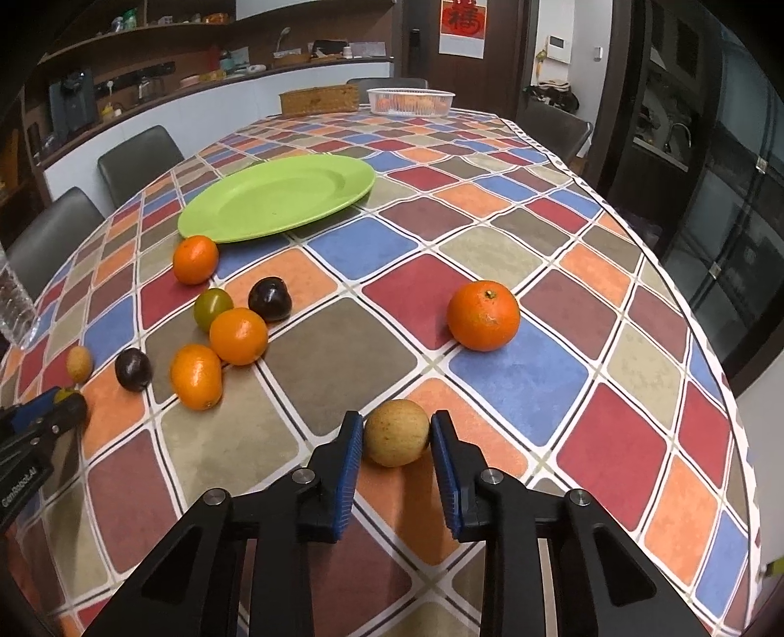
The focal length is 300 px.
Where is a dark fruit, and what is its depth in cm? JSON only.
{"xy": [268, 299], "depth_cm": 16.4}
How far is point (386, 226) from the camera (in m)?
0.253
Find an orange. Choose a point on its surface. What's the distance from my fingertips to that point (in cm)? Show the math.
Where the fingertips would meet: at (399, 420), depth ~ 12.9 cm
Orange: at (483, 312), depth ~ 15.0 cm
Ahead = object depth - fingertip depth = 15.0 - 12.9 = 2.1 cm
Right of the fingertips ~ 4.3 cm
Down from the fingertips ~ -4.9 cm
Total distance = sqrt(ahead**2 + right**2 + down**2) = sqrt(2.1**2 + 4.3**2 + (-4.9)**2) = 6.8 cm
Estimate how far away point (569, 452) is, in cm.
12.9
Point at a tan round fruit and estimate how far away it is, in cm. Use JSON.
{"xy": [398, 425], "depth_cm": 11.1}
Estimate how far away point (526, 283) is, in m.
0.210
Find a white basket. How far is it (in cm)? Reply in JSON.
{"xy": [423, 102], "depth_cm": 64.0}
